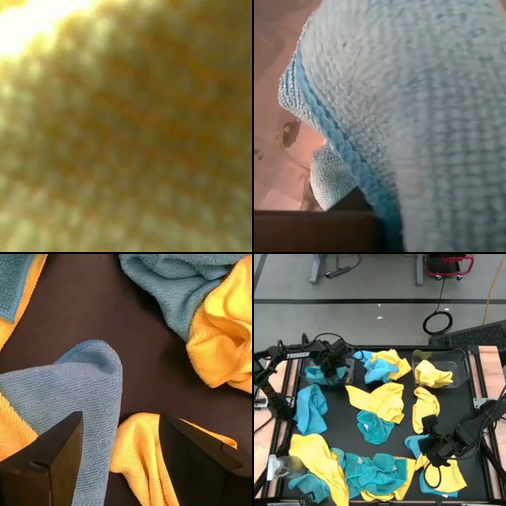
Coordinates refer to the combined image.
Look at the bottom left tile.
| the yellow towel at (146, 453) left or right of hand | right |
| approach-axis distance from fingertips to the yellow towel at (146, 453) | 6.4 cm |
